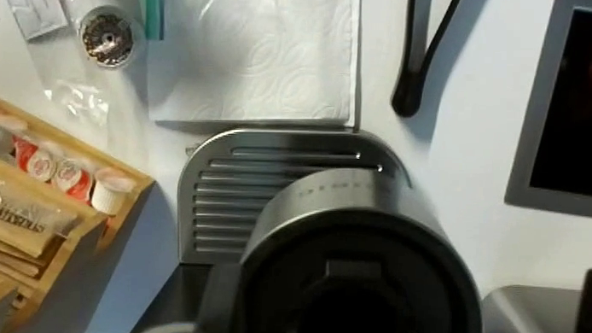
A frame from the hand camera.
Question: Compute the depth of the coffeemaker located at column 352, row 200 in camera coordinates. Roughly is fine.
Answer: 28 cm.

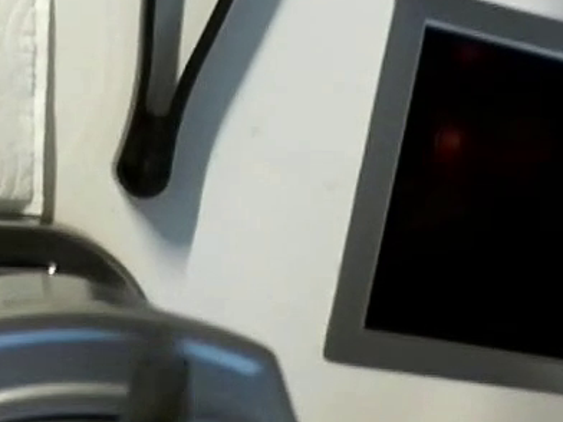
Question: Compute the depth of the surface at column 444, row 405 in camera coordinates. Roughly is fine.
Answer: 53 cm.

